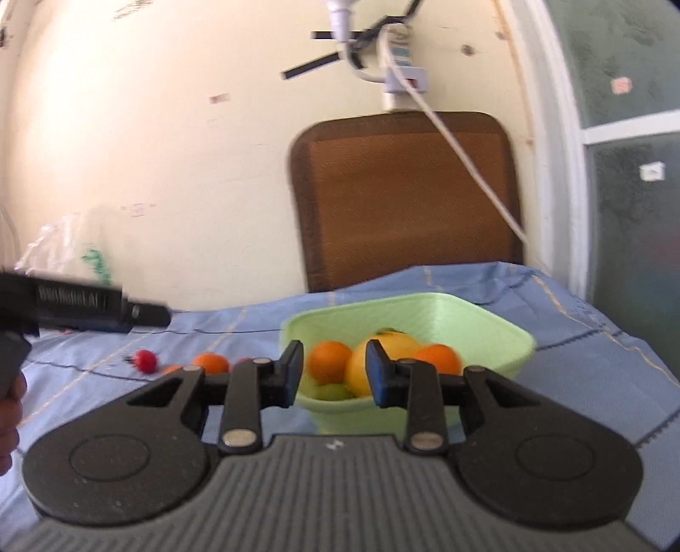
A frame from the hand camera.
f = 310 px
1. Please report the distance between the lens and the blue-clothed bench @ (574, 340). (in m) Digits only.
0.260
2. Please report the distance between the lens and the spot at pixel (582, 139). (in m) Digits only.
0.335
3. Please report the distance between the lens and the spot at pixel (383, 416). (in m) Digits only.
0.164
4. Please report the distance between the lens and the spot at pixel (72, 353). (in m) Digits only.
0.357
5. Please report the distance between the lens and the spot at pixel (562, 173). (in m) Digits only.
0.420
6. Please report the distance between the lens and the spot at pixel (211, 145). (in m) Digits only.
0.497
